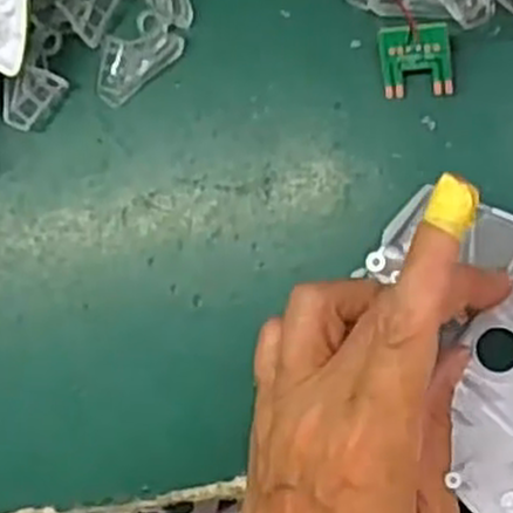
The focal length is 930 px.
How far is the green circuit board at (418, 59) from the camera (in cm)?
33.3
